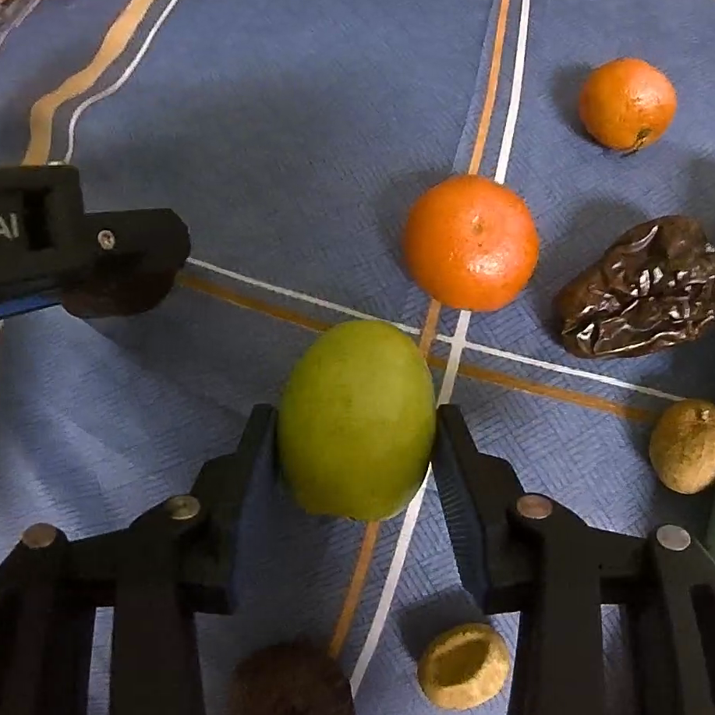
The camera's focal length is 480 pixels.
Using only one horizontal arrow key, which one, left or right, walks a crosshair from the green fruit at [355, 433] onto the small orange at [472, 242]? right
After a left-right flip of the image, is the small orange at [472, 242] to the left or right of the green fruit at [355, 433]? left
